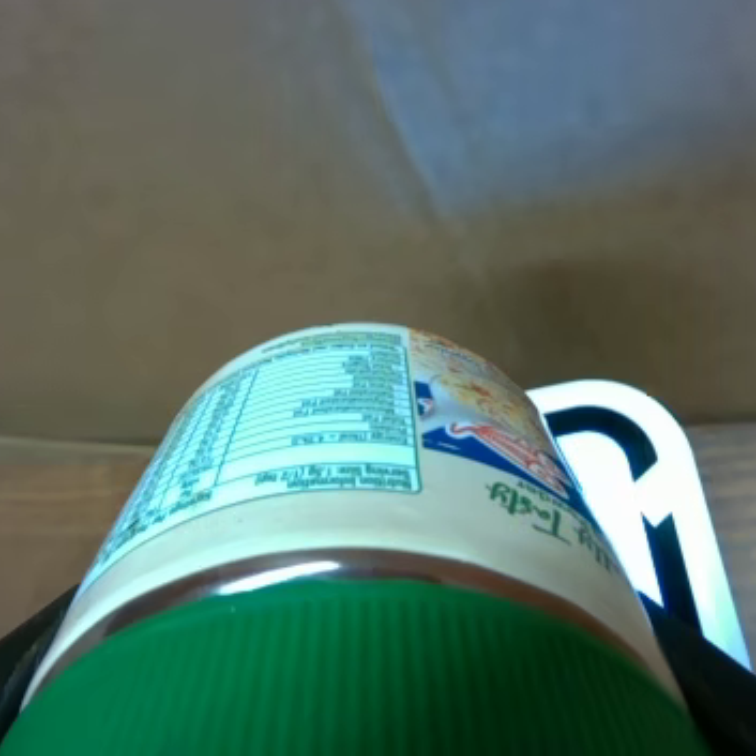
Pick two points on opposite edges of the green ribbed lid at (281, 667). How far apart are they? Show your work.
Actual size ≈ 5.0 cm
Opposite edges: (67, 668), (636, 666)
Apparent size = sqrt((636 - 67)^2 + (668 - 666)^2) = 569 px
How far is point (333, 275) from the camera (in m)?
0.22
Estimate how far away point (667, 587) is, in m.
0.15
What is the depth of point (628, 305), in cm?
20.5
